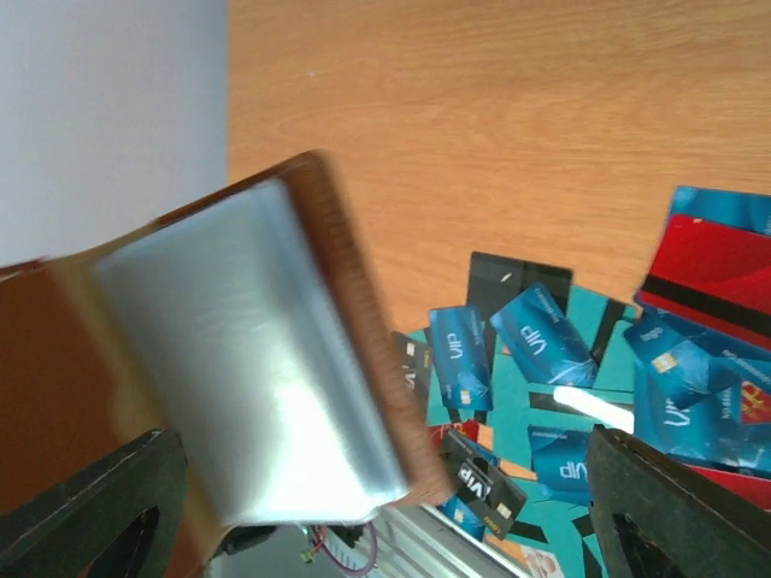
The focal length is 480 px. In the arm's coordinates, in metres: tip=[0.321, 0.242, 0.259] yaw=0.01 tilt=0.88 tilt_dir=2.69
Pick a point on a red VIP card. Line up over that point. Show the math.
Red VIP card: pixel (711, 270)
Spot straight below the gripper: (709, 317)
Offset right in the image ≈ -0.001 m
Offset up in the image ≈ 0.025 m
Image right, in the arm's axes = (cos(yaw), sin(yaw)) = (cos(0.01), sin(0.01)) = (1.000, 0.010)
Image up, in the arm's axes = (-sin(yaw), cos(yaw)) = (-0.010, 1.000)
Move = offset right × image right + offset up × image up = -0.001 × (1.000, 0.010) + 0.025 × (-0.010, 1.000) = (-0.001, 0.025) m
Target = tip + move = (0.321, 0.242) + (-0.001, 0.025) = (0.320, 0.267) m
Length of the move = √((-0.001)² + 0.025²) = 0.025 m
Lined up already (within 0.02 m)? 0.025 ≥ 0.02, so no
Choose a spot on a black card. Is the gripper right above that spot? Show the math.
Black card: pixel (488, 493)
Spot straight below the gripper: (709, 317)
Offset right in the image ≈ -0.146 m
Offset up in the image ≈ -0.167 m
Image right, in the arm's axes = (cos(yaw), sin(yaw)) = (cos(0.01), sin(0.01)) = (1.000, 0.010)
Image up, in the arm's axes = (-sin(yaw), cos(yaw)) = (-0.010, 1.000)
Move = offset right × image right + offset up × image up = -0.146 × (1.000, 0.010) + (-0.167) × (-0.010, 1.000) = (-0.144, -0.168) m
Target = tip + move = (0.321, 0.242) + (-0.144, -0.168) = (0.177, 0.074) m
Length of the move = √((-0.144)² + (-0.168)²) = 0.221 m
Lined up (within 0.02 m)? 0.221 ≥ 0.02, so no
